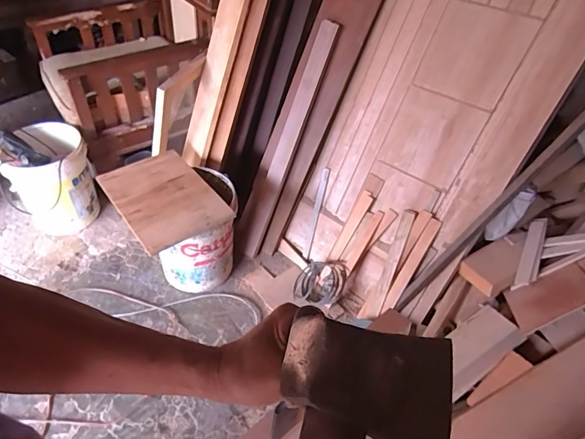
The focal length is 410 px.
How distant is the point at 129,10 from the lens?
198.6cm

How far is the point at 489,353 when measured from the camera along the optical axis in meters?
1.170

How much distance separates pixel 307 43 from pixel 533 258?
975 mm

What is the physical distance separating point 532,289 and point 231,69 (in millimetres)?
1150

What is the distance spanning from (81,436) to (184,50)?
1442mm

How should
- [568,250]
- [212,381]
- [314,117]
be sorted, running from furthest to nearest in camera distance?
[314,117] > [568,250] > [212,381]

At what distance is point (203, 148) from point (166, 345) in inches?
51.46

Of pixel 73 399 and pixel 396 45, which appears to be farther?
pixel 396 45

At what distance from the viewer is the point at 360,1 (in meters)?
1.332

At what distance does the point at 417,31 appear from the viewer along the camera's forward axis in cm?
128.6

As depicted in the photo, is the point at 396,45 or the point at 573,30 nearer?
the point at 573,30

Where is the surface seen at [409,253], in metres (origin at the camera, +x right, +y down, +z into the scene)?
(0.380, 0.110, 1.387)

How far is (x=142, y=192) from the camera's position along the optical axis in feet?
4.331

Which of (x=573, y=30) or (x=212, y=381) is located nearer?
(x=212, y=381)

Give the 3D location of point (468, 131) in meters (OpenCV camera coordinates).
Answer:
(0.512, -0.257, 1.252)

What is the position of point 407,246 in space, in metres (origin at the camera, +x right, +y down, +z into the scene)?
(0.373, 0.089, 1.389)

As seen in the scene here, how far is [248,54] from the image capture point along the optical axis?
1.363 m

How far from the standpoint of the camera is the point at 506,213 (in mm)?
1309

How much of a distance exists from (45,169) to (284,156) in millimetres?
876

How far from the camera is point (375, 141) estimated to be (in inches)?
55.19

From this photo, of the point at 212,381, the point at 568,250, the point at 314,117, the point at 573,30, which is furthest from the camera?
the point at 314,117

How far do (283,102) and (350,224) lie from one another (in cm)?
51.3

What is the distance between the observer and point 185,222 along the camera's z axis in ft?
4.015
